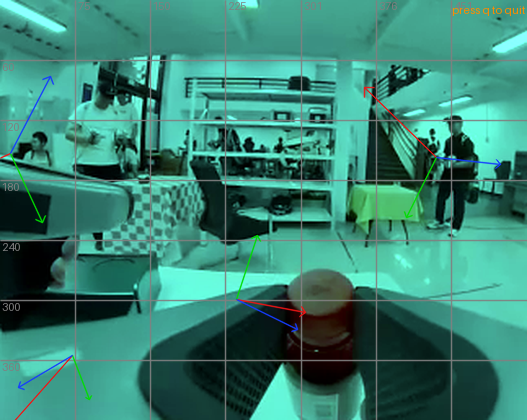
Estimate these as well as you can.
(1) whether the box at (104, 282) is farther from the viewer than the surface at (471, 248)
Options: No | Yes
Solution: No
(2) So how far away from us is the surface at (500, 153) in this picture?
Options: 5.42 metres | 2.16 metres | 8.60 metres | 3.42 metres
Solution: 3.42 metres
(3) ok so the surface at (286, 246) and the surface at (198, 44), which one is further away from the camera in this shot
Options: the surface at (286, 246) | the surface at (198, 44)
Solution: the surface at (198, 44)
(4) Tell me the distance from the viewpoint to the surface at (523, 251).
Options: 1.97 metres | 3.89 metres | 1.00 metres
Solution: 1.97 metres
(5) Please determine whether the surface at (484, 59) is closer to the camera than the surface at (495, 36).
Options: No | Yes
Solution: No
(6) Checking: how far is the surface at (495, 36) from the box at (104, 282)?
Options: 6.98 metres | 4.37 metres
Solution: 4.37 metres
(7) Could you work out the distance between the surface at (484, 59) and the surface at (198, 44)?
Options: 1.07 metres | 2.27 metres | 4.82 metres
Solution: 4.82 metres
